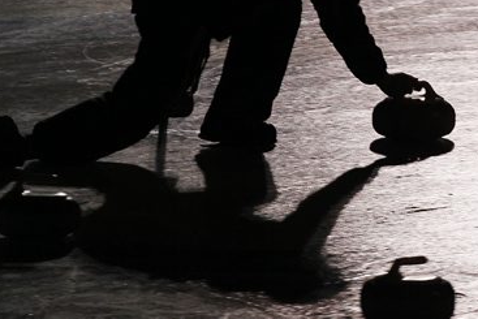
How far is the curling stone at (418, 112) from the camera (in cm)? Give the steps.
Opposite edges: (371, 113), (456, 113)
Actual span ≈ 37.1 cm
Apparent span = 456 - 371 = 85 px
Focal length ≈ 4170 px
Depth = focal length × actual span / apparent span = 4170 × 37.1 / 85 = 1820.1 cm
